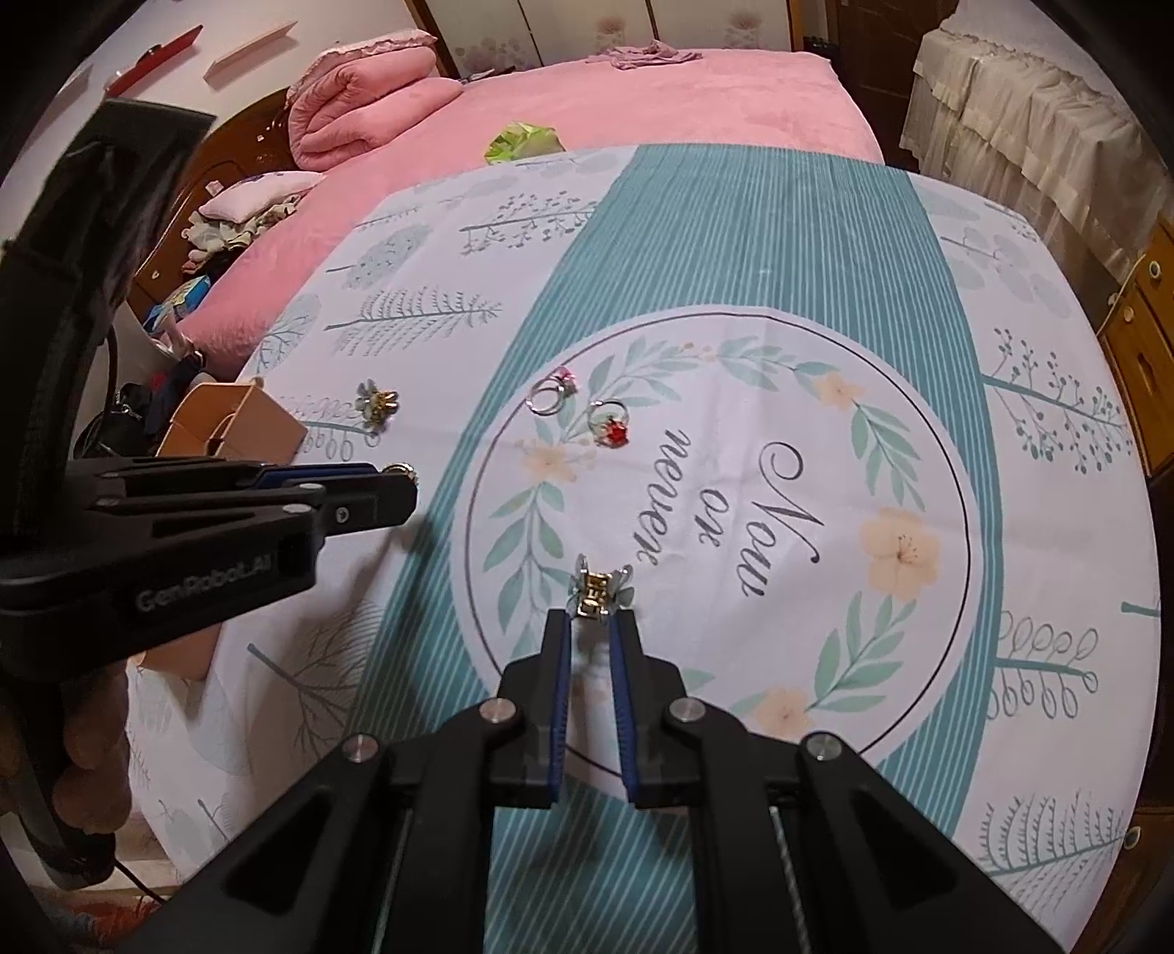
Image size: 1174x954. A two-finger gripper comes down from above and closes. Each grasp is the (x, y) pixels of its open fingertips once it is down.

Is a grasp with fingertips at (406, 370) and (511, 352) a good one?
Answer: No

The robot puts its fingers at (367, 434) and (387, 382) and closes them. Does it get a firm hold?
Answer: Yes

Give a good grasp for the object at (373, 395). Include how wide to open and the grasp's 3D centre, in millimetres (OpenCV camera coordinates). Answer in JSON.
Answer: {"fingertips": [[335, 420], [424, 391]], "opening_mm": 62, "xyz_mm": [-111, -52, 212]}

